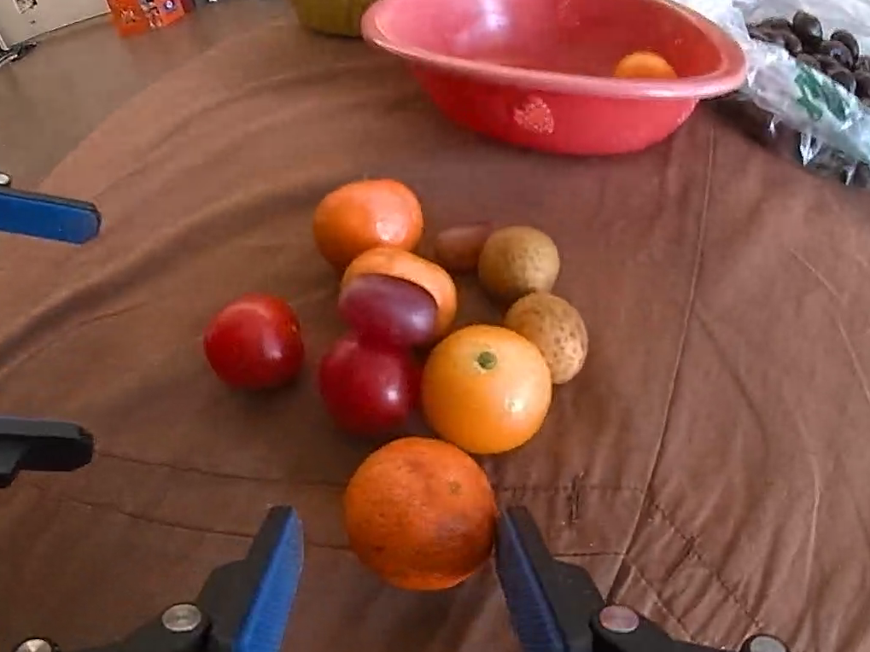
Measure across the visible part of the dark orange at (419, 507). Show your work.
Actual size ≈ 3.6 cm
Endpoints: (406, 590), (431, 437)
Size in pixels = √((431 - 406)² + (590 - 437)²) = 155 px
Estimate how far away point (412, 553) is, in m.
0.108
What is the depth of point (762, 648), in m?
0.061
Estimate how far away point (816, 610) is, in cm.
10.5
